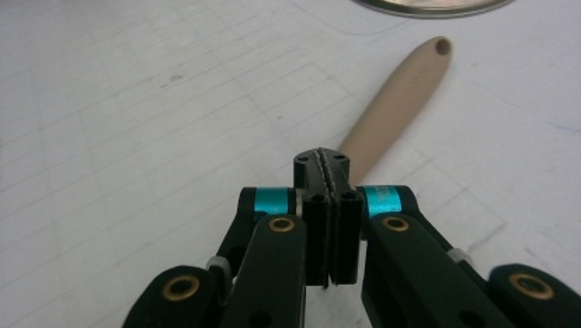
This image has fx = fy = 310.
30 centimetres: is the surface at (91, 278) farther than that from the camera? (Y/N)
N.
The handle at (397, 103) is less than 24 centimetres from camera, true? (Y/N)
Y.
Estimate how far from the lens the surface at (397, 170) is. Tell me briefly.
About 14.3 centimetres from the camera.
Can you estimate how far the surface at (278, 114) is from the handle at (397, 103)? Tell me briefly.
6.4 centimetres
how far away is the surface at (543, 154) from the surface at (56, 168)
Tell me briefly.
It comes to 24.8 centimetres.
